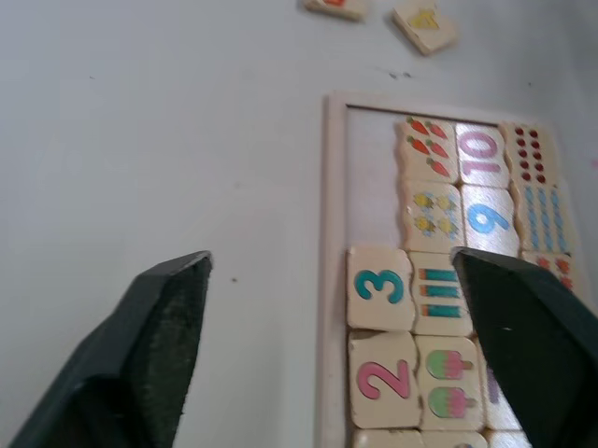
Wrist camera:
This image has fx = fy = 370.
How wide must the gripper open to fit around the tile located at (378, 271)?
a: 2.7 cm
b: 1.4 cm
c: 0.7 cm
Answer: a
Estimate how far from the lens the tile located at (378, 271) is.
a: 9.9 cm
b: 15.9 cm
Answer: b
